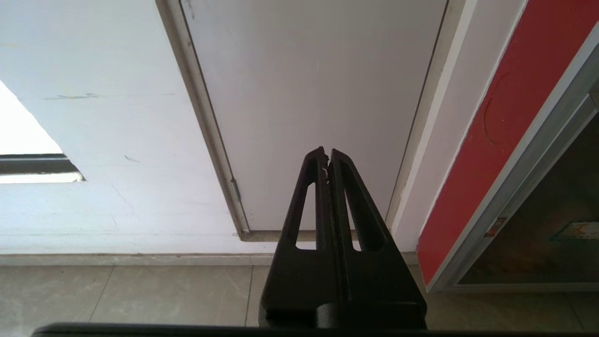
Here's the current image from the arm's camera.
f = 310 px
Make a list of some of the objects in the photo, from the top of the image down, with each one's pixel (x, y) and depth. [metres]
- white door: [285, 80], 0.694 m
- window: [28, 154], 0.938 m
- metal framed glass door: [548, 232], 0.749 m

